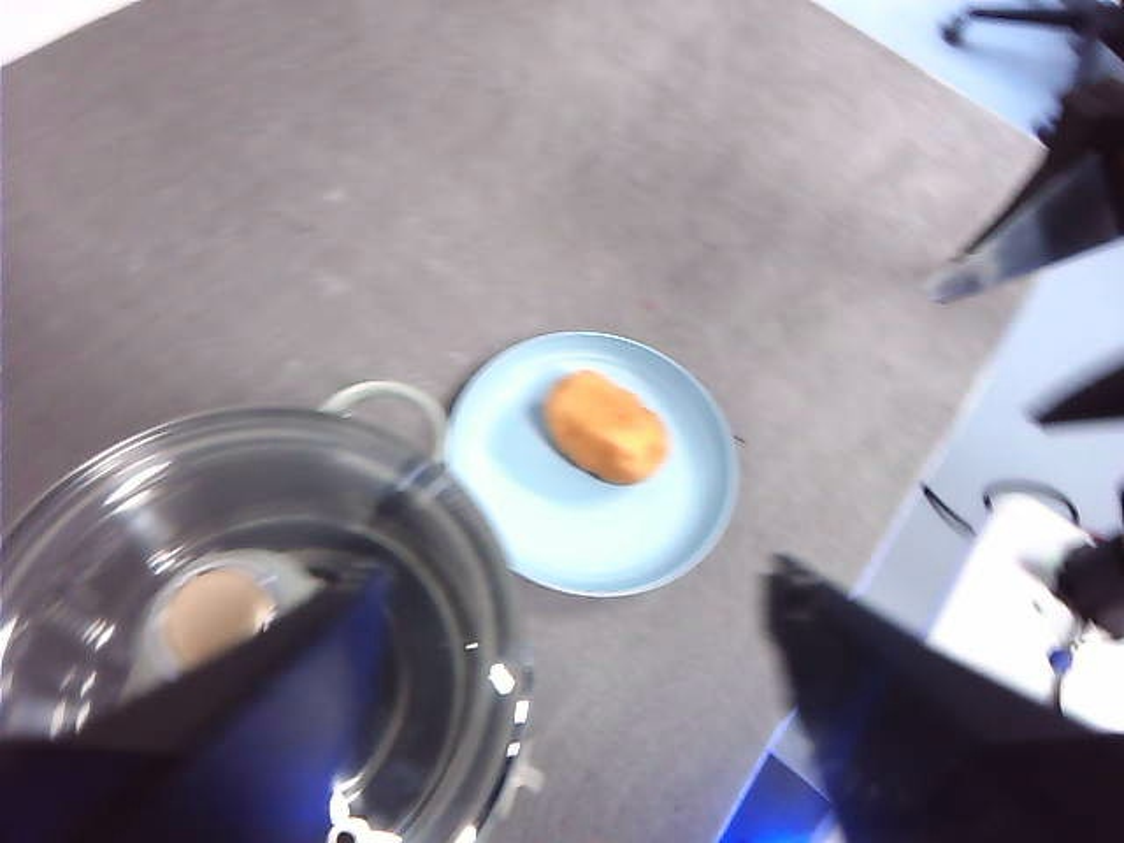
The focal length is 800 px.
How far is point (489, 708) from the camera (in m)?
0.36
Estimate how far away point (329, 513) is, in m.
0.43
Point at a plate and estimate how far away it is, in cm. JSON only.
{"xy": [580, 534], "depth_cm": 54.6}
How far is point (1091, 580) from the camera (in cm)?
57.0
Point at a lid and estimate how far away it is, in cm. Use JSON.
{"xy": [204, 525], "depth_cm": 40.9}
